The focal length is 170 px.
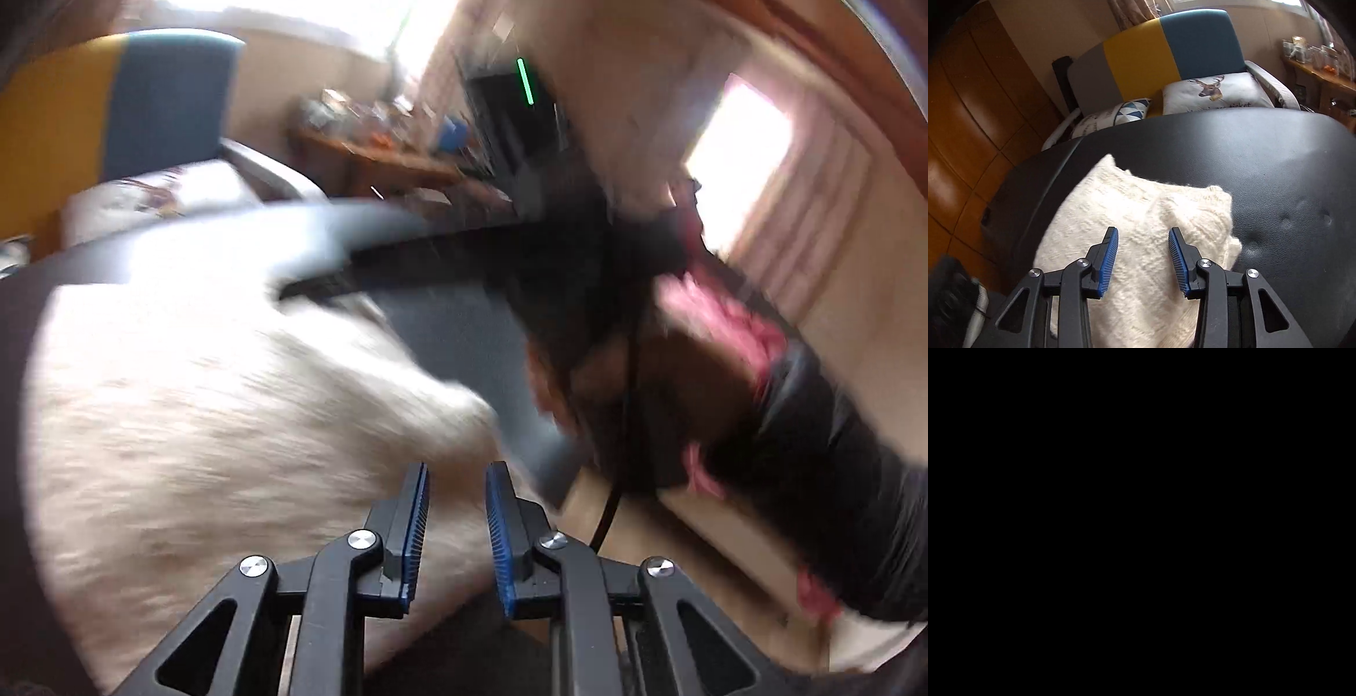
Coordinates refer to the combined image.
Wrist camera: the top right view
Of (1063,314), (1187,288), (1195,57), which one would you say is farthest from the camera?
(1195,57)

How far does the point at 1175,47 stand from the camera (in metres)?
0.602

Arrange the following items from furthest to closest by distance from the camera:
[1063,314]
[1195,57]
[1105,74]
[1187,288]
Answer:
[1105,74], [1195,57], [1187,288], [1063,314]

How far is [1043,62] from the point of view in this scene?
0.831 meters

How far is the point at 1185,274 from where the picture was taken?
3.02 inches

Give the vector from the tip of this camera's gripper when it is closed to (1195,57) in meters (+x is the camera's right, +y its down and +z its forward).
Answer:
(0.279, -0.703, 0.481)

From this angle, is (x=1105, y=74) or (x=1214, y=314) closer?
(x=1214, y=314)

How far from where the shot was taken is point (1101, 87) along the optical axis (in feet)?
2.853

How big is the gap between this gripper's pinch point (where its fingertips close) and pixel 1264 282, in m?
0.097

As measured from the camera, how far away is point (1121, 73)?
783mm

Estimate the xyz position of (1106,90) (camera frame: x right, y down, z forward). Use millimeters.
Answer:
(-215, -606, 885)

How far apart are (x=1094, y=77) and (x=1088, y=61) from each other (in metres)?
0.121

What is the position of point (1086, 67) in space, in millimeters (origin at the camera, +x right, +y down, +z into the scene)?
(-339, -750, 786)

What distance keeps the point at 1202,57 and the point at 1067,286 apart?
955 mm

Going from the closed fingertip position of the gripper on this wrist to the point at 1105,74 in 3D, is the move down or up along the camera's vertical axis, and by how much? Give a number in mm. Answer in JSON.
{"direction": "up", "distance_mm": 716}

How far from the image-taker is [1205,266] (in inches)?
3.00

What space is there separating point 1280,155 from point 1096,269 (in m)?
0.292

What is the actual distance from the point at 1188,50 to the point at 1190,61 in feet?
0.222

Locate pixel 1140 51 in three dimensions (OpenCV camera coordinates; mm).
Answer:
(-1, -733, 660)

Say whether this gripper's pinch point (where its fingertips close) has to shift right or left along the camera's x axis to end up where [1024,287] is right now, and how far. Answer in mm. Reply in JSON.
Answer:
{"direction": "left", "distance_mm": 58}

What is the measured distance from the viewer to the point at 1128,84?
2.705ft

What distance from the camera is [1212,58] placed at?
58.5 cm

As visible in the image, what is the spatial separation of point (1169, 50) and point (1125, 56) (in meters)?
0.244

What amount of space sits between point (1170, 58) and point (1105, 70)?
1.276ft

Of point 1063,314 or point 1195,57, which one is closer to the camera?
point 1063,314

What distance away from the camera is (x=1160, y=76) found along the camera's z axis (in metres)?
0.746
